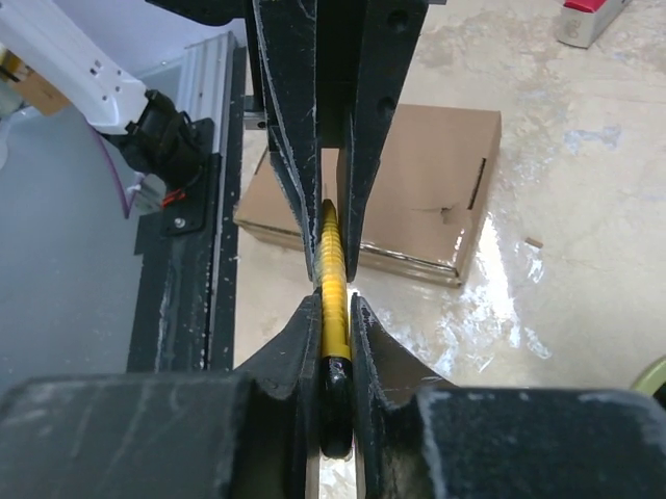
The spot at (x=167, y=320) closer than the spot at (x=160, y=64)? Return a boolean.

true

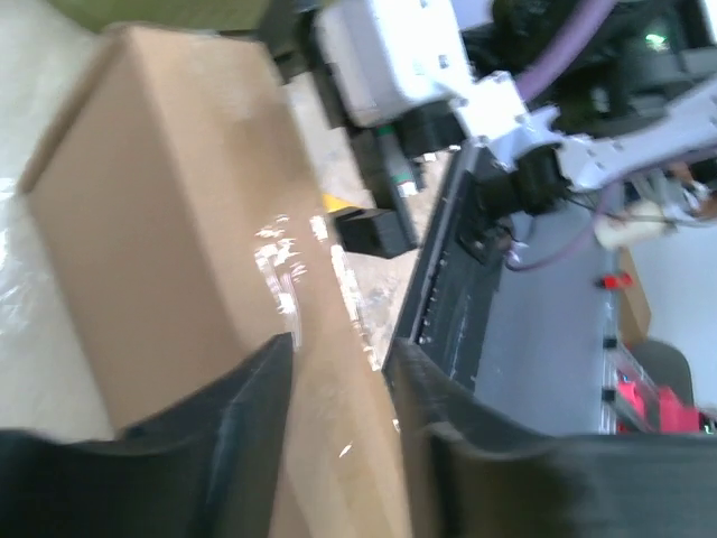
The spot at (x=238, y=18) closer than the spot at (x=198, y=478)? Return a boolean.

false

